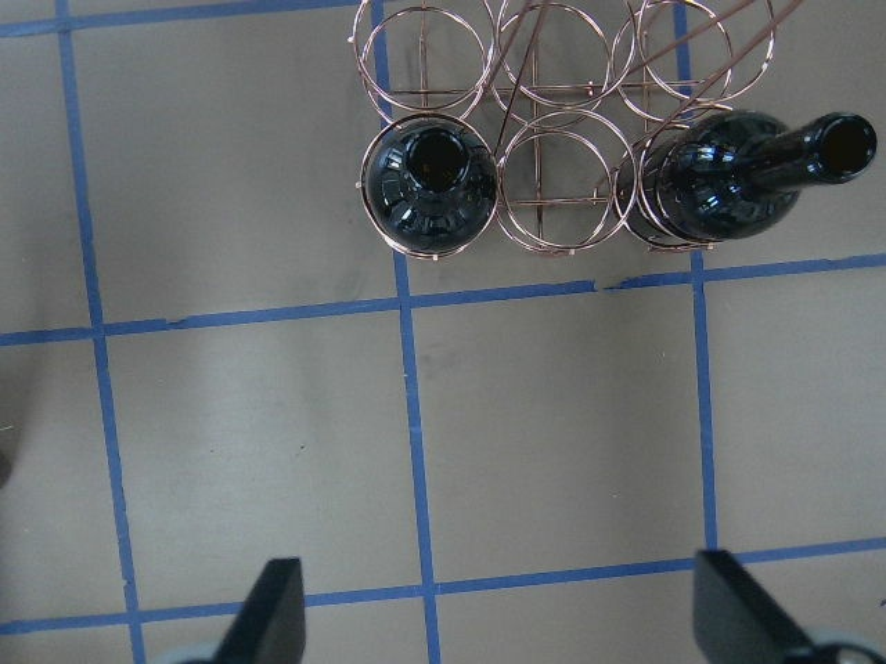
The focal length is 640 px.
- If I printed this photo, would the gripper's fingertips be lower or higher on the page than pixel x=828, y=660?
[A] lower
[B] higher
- B
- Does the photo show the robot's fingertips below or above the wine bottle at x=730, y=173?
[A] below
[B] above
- A
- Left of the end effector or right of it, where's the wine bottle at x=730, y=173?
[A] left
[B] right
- B
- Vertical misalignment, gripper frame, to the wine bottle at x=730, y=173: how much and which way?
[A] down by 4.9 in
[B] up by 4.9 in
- B
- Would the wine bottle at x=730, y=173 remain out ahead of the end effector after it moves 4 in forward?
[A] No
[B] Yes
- B
